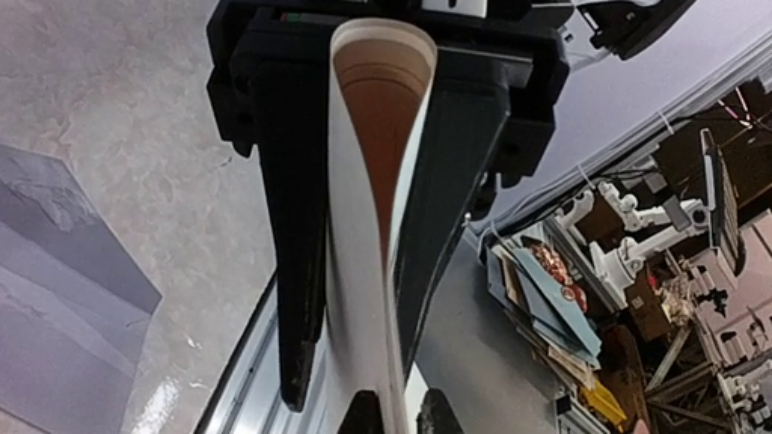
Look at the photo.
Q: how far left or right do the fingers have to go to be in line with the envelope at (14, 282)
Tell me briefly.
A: 23.3 centimetres left, approximately.
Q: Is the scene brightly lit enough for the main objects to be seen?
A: Yes, it is sufficiently lit.
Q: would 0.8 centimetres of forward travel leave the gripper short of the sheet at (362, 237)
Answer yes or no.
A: yes
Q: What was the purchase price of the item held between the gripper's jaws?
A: The photo does not show what the held item cost, so its price cannot be determined.
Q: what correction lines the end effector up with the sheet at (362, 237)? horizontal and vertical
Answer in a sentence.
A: The move is 0.7 centimetres left and 2.9 centimetres up.
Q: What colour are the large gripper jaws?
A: The large gripper jaws are black.
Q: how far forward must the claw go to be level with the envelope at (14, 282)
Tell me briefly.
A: 13.9 centimetres or so.
